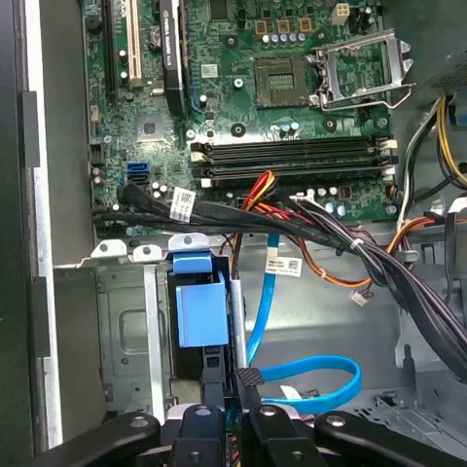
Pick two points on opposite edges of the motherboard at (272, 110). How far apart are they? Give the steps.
Actual size ≈ 24.3 cm
Opposite edges: (88, 110), (388, 110)
Apparent size = 388 - 88 = 300 px
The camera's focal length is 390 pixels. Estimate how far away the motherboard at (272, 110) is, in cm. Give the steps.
Distance = focal length * actual size / apparent size = 390 * 24.3 / 300 = 31.6 cm
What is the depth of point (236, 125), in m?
0.312
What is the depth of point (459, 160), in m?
0.324
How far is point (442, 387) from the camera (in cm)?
27.8
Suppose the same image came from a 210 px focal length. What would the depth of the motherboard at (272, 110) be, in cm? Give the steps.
Distance = focal length * actual size / apparent size = 210 * 24.3 / 300 = 17.0 cm
